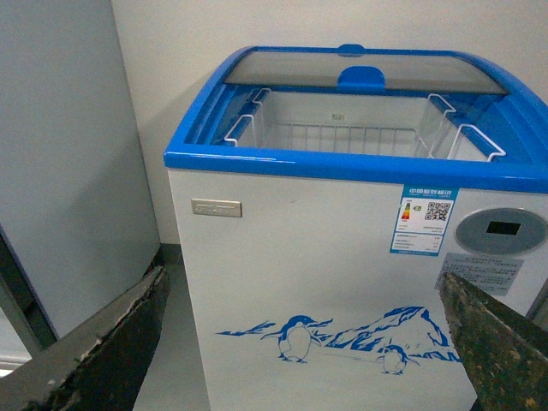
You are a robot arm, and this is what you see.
The segment joining the penguin decal near (295, 336) and pixel (22, 308) has a length of 21.0 in.
From the viewpoint of this photo, the penguin decal near (295, 336) is 22.4 in away.
By my estimate, pixel (217, 329) is 23.1 in from the camera.
